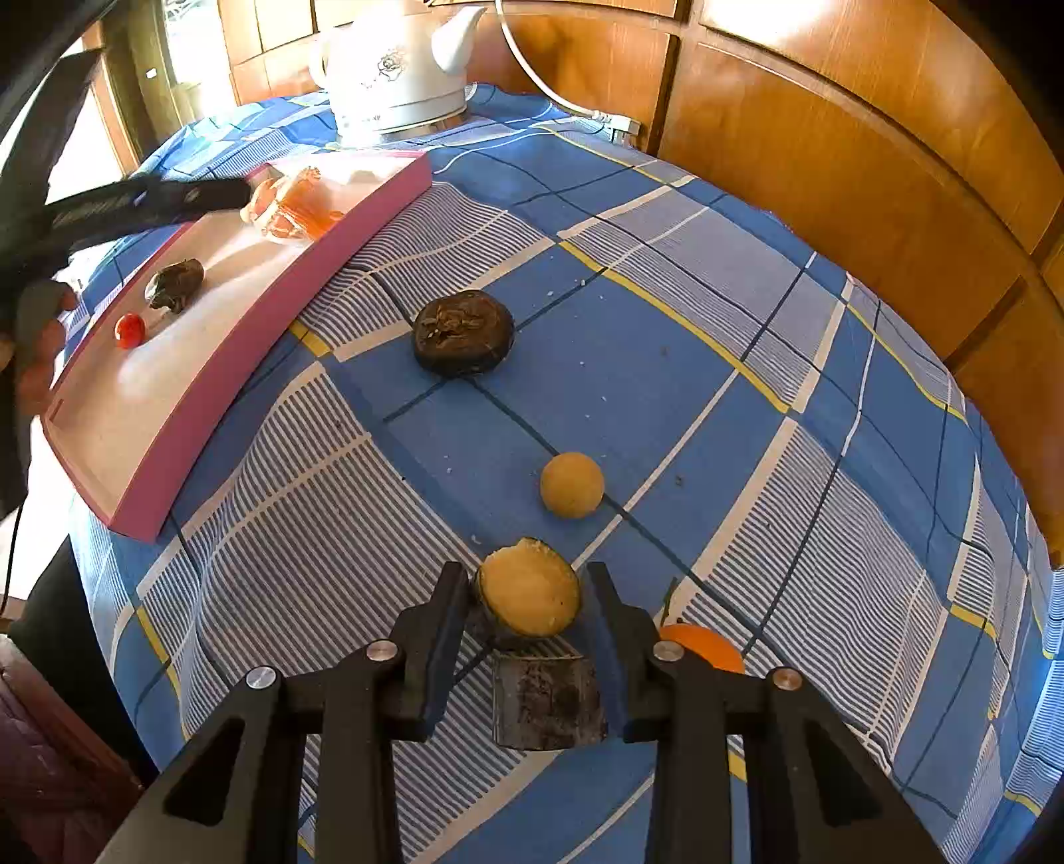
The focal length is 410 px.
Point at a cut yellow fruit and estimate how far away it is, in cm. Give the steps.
Position in the image: (529, 589)
Opposite edges: (499, 549), (563, 631)
Size in pixels = sqrt((563 - 499)^2 + (631 - 549)^2) = 104 px
True size: about 3.2 cm
Distance = focal length * true size / size in pixels = 410 * 3.2 / 104 = 12.6 cm
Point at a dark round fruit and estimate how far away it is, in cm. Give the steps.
Position in the image: (464, 331)
Opposite edges: (412, 341), (515, 325)
Size in pixels = sqrt((515 - 412)^2 + (341 - 325)^2) = 104 px
True size: about 4.5 cm
Distance = focal length * true size / size in pixels = 410 * 4.5 / 104 = 17.7 cm
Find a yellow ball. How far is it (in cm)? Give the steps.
Position in the image: (572, 484)
Opposite edges: (571, 452), (571, 518)
Size in pixels = 518 - 452 = 66 px
True size: about 2.4 cm
Distance = focal length * true size / size in pixels = 410 * 2.4 / 66 = 14.9 cm
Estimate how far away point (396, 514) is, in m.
0.151
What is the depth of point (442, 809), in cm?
10.3
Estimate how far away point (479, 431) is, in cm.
16.9
